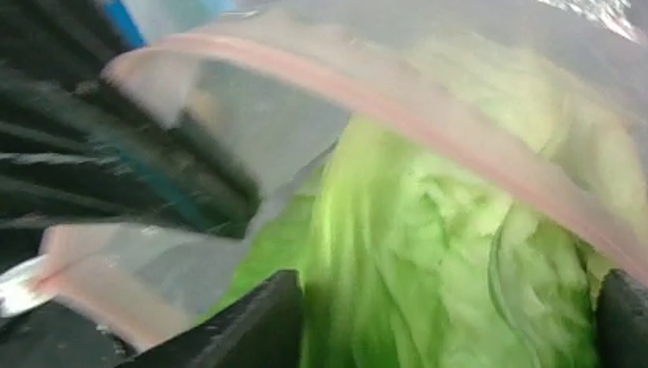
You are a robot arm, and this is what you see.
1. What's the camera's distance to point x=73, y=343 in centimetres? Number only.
38.6
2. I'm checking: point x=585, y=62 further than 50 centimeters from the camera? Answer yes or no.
no
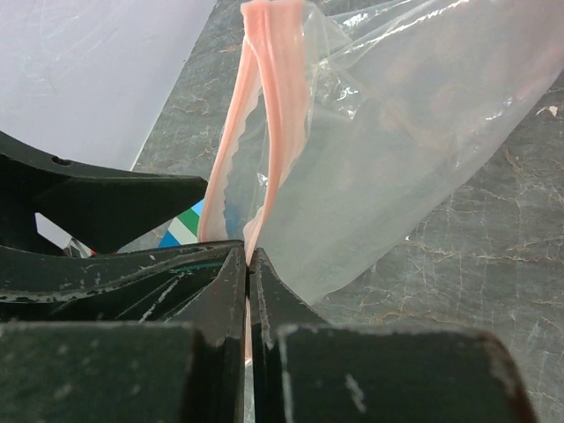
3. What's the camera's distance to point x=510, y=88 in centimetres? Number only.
29.2
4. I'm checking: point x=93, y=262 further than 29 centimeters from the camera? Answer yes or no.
no
